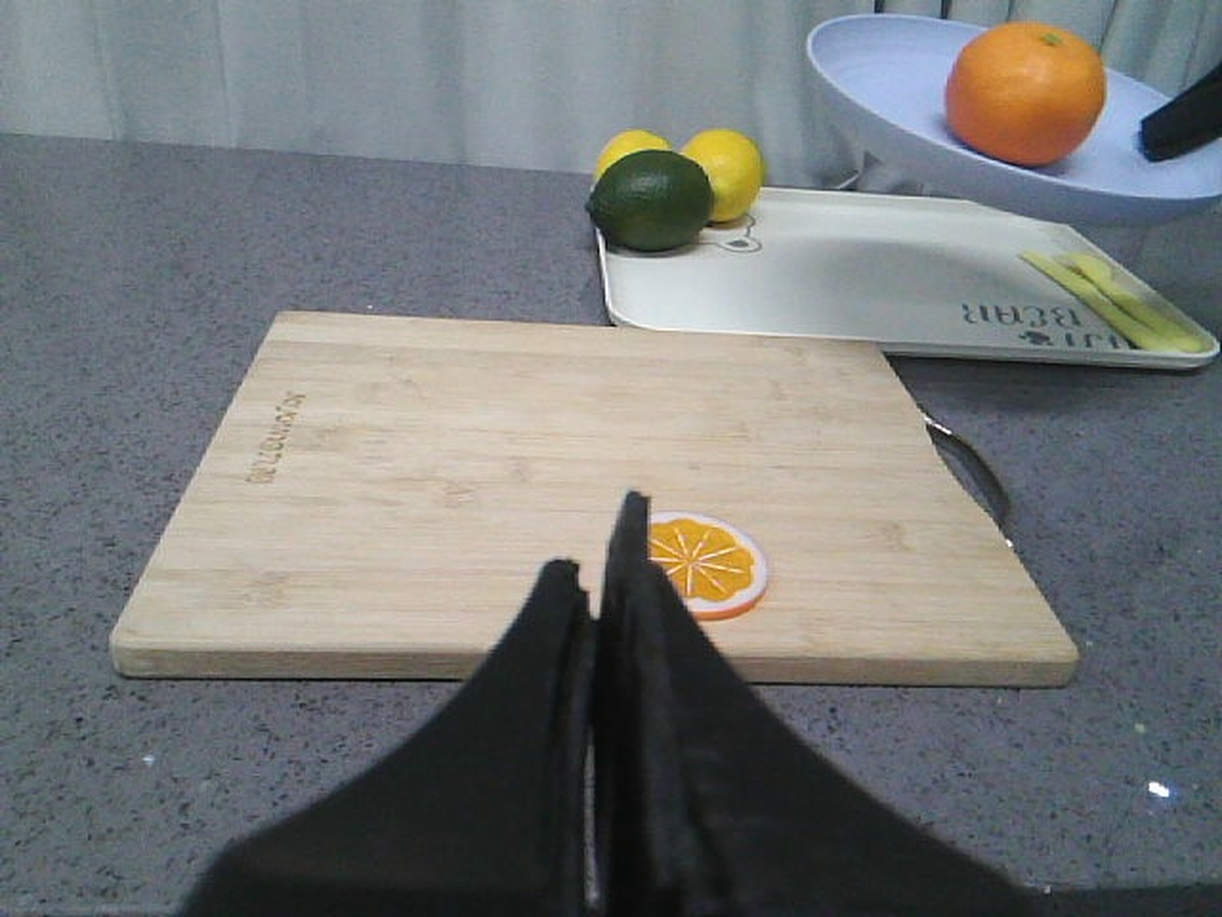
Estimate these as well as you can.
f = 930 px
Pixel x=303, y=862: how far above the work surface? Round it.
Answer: It's 8 inches up.
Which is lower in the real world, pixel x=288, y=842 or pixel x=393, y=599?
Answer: Pixel x=393, y=599 is lower.
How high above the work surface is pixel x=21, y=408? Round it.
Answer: Its height is 0 inches.
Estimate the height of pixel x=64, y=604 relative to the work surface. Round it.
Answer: Its height is 0 inches.
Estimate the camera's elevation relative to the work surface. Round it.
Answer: It's 10 inches up.
